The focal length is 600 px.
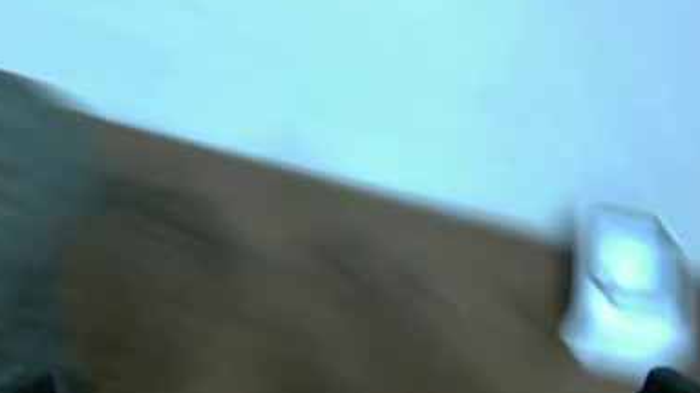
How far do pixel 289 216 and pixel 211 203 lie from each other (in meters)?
0.08

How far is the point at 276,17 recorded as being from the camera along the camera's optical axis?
551 mm

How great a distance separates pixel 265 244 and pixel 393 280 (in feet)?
0.43

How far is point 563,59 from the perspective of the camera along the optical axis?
51.6 centimetres

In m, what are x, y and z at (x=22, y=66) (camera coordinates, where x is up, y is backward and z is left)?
(0.147, -0.666, 0.372)

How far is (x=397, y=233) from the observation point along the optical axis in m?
0.62

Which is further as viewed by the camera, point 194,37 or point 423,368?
point 194,37

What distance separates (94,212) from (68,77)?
178 millimetres

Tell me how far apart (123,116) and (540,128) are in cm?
45.8

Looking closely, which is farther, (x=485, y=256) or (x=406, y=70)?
(x=485, y=256)

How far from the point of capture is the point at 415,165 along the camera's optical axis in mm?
634

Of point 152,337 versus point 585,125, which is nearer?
point 152,337

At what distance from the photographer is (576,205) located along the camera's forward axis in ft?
2.04

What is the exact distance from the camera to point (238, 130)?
65.6 cm

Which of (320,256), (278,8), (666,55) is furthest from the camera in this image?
(320,256)

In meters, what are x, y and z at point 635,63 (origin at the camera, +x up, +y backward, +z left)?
(0.113, -0.504, -0.242)

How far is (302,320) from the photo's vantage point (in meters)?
0.53

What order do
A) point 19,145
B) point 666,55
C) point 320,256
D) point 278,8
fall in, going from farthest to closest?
point 320,256
point 278,8
point 666,55
point 19,145

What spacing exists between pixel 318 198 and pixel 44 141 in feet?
1.25

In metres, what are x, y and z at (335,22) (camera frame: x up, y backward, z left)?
(0.158, -0.541, 0.014)

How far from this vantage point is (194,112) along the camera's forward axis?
0.65 m

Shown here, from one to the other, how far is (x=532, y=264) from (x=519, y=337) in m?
0.10

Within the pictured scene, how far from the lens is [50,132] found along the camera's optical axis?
27.5cm
